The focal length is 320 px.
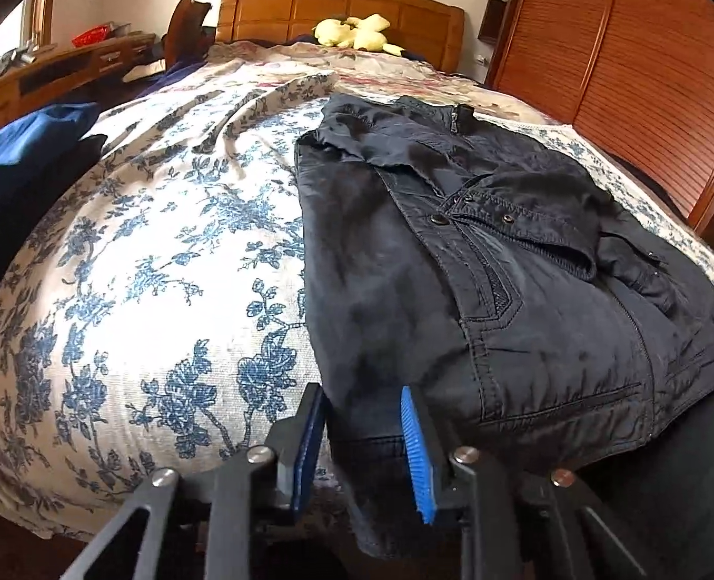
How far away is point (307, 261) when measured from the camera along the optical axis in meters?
0.153

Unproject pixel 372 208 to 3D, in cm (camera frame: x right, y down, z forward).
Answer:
(1.1, -6.0, 23.0)

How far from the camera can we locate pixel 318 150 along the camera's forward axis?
32.0cm

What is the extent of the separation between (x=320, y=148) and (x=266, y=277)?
0.750 ft

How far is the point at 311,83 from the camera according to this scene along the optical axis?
22.29 inches

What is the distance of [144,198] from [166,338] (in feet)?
0.577

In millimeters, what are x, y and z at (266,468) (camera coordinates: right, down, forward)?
(-22, 43, 68)

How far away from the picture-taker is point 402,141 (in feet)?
1.121

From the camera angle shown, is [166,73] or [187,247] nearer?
[187,247]

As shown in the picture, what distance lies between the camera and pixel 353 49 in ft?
4.259

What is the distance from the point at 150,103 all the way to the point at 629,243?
0.869 meters

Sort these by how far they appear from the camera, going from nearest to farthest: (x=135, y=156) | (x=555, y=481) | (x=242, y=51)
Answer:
(x=555, y=481), (x=135, y=156), (x=242, y=51)

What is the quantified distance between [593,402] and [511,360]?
0.067 metres

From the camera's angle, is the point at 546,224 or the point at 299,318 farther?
the point at 546,224

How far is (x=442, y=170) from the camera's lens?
326 millimetres

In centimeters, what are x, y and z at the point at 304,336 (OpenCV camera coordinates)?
(-2.3, 2.0, 13.6)

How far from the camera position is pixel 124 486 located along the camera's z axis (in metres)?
0.096

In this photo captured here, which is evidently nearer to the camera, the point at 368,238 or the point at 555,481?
the point at 555,481

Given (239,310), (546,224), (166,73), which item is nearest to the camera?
(239,310)

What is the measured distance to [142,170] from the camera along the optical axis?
0.269m

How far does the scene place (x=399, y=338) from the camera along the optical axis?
12.6 centimetres

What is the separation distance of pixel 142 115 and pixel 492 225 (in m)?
0.605

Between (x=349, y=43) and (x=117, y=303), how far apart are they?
1730mm
